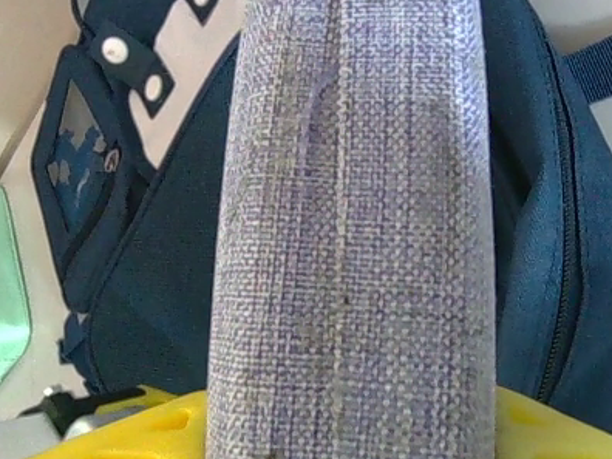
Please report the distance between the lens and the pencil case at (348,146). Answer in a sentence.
As far as I can tell, the pencil case at (348,146) is 0.066 m from the camera.

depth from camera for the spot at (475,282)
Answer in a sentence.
The spot at (475,282) lies at roughly 0.064 m from the camera.

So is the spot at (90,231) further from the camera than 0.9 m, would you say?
No.

